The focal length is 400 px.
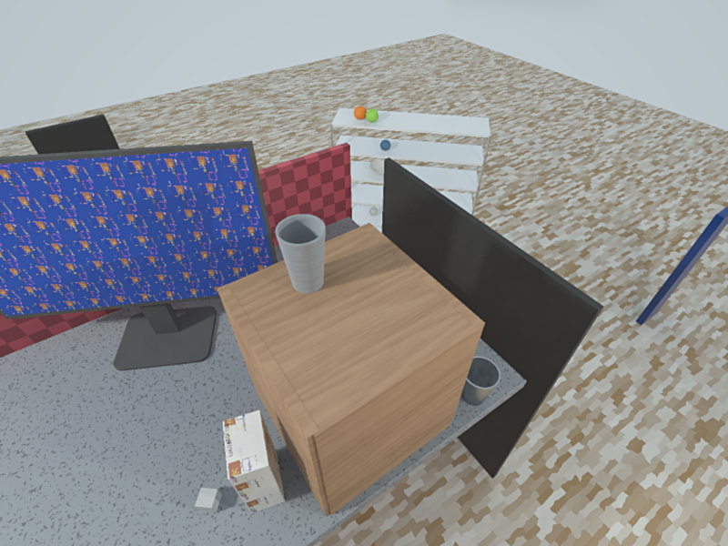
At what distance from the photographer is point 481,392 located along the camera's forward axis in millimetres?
817

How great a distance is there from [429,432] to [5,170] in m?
0.863

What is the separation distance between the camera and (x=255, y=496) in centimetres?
68.1

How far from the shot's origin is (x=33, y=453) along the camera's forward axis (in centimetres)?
80.5

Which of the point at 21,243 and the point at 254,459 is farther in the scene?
the point at 21,243

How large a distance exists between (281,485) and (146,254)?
1.706 ft

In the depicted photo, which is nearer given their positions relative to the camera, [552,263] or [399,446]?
[399,446]

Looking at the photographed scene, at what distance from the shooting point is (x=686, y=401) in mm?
1810

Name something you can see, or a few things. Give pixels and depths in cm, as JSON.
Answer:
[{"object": "block", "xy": [208, 500], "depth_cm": 71.7}, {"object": "box", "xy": [252, 461], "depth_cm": 62.1}, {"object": "monitor", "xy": [133, 239], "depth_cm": 78.3}, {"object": "cup", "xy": [305, 255], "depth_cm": 59.0}]

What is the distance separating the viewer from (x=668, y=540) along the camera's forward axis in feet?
4.708

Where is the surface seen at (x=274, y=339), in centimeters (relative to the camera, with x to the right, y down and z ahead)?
(-13.2, 9.8, 59.5)

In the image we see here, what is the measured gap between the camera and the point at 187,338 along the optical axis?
992mm

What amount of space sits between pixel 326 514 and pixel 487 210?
8.086 ft

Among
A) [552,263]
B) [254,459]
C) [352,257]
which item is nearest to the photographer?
[254,459]

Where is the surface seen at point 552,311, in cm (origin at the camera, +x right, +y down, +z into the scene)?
(45.4, 9.3, 97.3)

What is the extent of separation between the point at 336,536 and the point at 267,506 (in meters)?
0.890

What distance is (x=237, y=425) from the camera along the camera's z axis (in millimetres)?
662

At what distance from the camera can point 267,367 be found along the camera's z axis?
562 mm
